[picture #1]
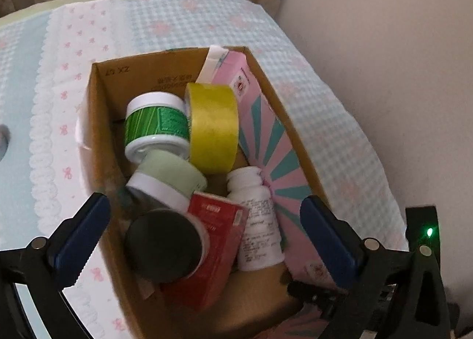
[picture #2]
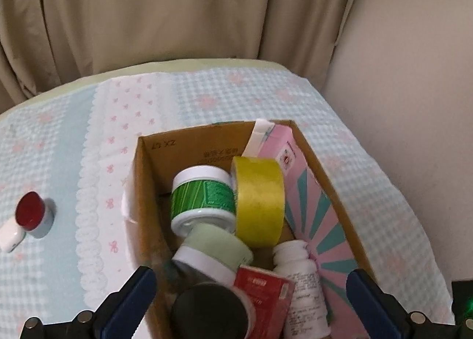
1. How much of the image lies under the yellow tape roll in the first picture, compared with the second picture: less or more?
more
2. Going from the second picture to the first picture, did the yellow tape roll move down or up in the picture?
up
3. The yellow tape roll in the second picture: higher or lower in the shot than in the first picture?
lower
